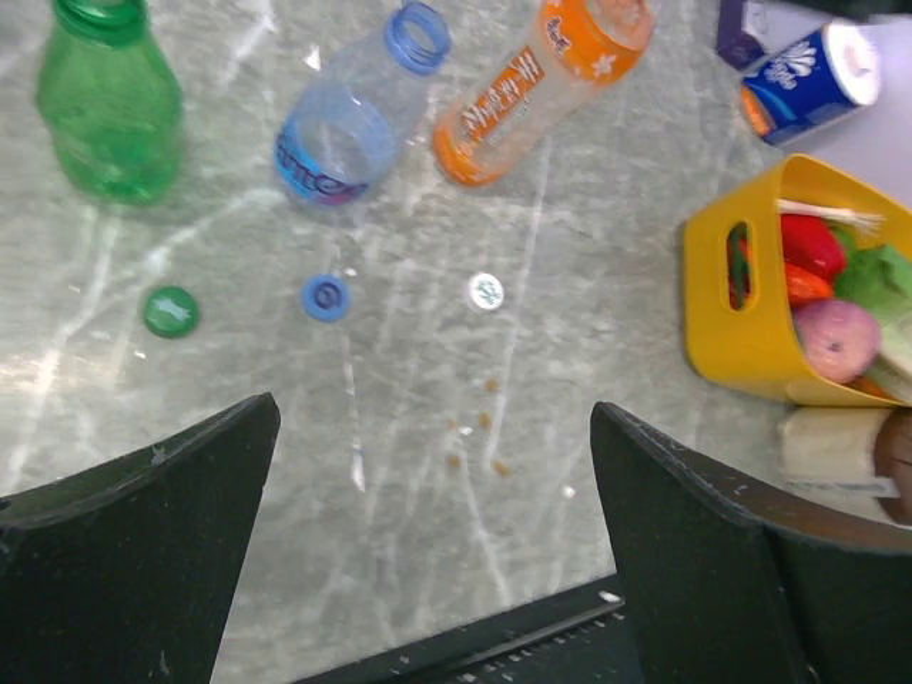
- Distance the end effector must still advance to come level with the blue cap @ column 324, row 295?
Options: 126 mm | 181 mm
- 181 mm
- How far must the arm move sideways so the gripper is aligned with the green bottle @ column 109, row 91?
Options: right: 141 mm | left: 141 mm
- left: 141 mm
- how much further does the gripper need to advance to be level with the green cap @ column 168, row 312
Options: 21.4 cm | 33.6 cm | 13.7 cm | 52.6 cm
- 13.7 cm
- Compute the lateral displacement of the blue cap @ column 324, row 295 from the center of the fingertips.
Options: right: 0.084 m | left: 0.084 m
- left: 0.084 m
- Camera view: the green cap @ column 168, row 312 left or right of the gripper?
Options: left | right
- left
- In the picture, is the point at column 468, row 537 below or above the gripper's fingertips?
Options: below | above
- below
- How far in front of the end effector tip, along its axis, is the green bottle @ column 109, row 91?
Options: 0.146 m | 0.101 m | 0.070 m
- 0.146 m
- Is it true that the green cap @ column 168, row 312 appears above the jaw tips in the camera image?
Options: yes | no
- yes
